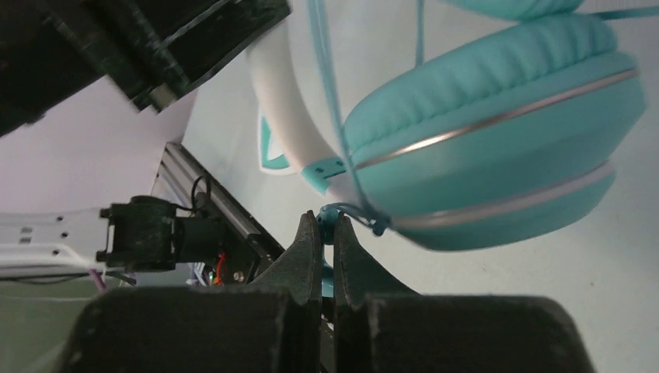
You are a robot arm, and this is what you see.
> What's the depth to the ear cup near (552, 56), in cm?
About 9.0 cm from the camera.
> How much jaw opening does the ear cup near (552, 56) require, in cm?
About 4.8 cm.
